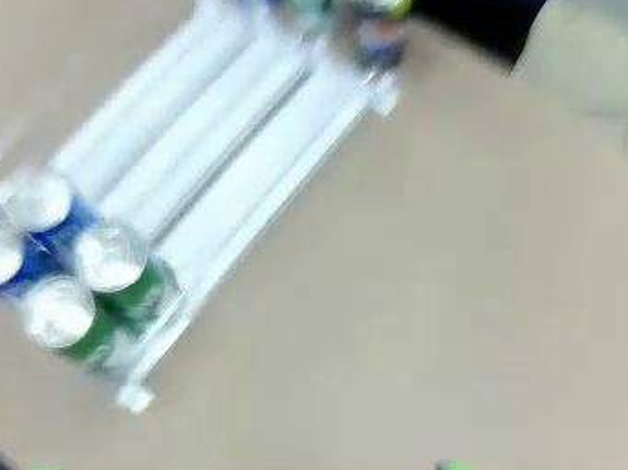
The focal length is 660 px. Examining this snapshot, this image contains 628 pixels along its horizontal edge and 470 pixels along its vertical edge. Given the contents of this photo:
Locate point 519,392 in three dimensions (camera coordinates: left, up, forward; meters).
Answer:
(-0.174, -0.130, 0.534)

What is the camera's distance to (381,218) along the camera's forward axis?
1.941 feet

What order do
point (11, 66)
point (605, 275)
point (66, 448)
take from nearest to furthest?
point (66, 448), point (605, 275), point (11, 66)

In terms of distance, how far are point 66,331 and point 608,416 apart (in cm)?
44.2

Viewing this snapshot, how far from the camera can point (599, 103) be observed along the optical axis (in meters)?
1.655

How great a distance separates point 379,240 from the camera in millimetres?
584

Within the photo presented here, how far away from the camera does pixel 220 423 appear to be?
1.739 ft

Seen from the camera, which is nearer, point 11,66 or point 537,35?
point 11,66

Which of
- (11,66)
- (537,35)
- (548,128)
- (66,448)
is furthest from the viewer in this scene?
(537,35)

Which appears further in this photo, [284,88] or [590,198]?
[284,88]

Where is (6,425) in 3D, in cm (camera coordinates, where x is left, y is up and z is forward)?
(27.2, -16.8, 53.0)

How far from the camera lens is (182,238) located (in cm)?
58.1

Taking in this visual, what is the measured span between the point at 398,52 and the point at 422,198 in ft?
0.473

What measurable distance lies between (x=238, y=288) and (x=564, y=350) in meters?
0.289

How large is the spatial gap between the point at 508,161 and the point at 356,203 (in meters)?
0.152

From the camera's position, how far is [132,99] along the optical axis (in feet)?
2.100

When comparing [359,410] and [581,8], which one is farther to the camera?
[581,8]

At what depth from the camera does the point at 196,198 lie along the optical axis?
1.960 feet

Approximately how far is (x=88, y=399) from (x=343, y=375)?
0.719 ft

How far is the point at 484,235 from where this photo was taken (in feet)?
1.918

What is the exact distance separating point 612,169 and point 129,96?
1.585ft

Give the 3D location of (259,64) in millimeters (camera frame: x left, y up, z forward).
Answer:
(53, 171, 651)

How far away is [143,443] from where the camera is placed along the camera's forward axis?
20.66 inches
